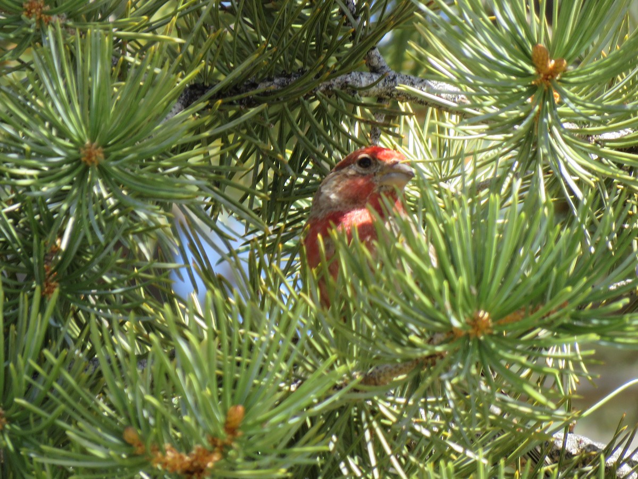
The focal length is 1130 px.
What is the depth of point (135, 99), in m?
0.340
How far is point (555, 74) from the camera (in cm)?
35.0
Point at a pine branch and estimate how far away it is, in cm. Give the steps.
Location: (338, 83)
Endpoints: (181, 96), (456, 88)
Span in the image = √((456 - 181)² + (96 - 88)²) = 275 px
Actual span ≈ 10.5 cm
Distance = focal length · actual span / span in the image = 1130 · 10.5 / 275 = 43.1 cm
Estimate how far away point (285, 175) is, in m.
0.455
